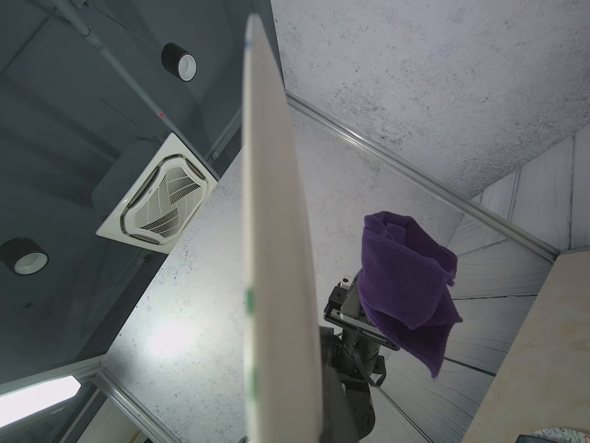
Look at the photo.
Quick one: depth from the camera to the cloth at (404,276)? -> The cloth at (404,276) sits about 22.6 centimeters away.
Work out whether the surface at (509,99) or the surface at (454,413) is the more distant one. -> The surface at (454,413).
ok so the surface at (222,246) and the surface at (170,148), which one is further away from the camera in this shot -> The more distant is the surface at (170,148).
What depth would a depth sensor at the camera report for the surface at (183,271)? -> Maybe 73.4 centimeters.
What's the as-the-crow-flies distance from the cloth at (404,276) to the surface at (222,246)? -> I get 60.4 centimeters.
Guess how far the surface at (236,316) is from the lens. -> 70.1 centimeters or so.
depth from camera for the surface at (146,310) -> I'd say 71.9 centimeters.
